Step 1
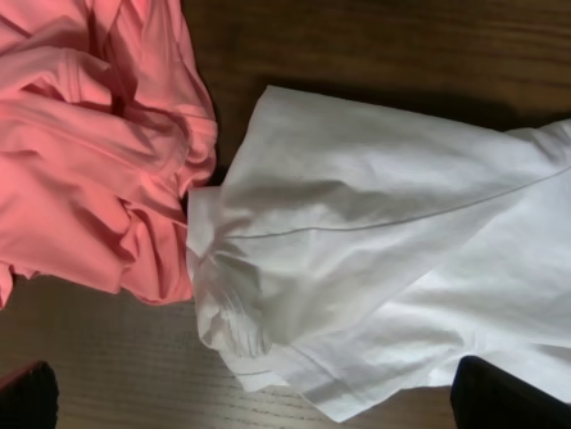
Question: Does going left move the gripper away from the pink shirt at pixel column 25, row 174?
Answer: no

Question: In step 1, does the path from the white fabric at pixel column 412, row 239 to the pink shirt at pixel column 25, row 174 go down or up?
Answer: up

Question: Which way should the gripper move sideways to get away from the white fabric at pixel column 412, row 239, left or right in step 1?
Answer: left

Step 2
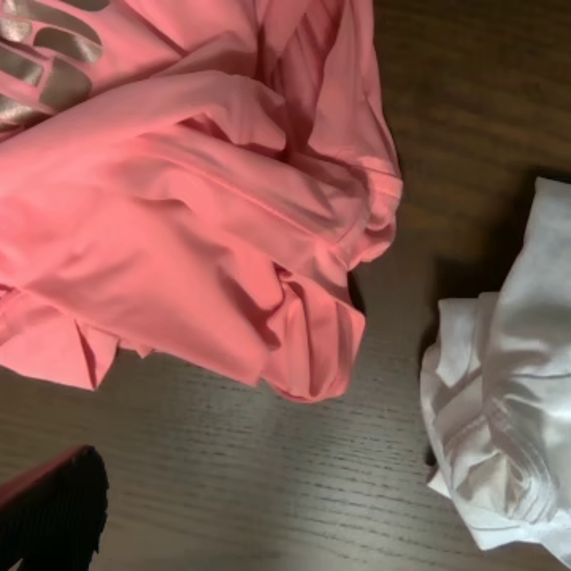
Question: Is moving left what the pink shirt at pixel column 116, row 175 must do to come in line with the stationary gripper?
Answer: no

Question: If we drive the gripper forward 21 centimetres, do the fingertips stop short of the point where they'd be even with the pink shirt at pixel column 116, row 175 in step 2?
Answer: no

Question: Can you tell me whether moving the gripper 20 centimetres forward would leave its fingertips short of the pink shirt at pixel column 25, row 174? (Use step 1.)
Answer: no

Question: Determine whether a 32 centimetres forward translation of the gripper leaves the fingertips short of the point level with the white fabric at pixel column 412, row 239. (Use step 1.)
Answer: no

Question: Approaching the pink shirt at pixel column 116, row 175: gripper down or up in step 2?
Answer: up

